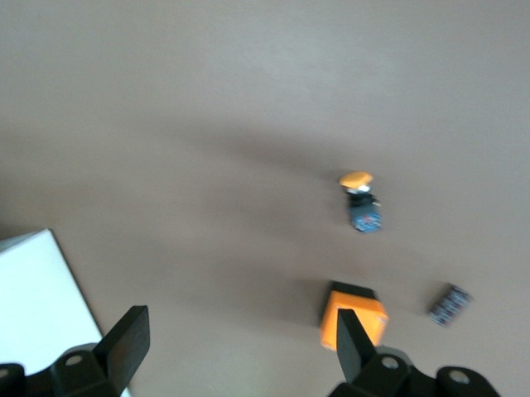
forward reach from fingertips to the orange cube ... 26.9 cm
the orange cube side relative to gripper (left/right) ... right
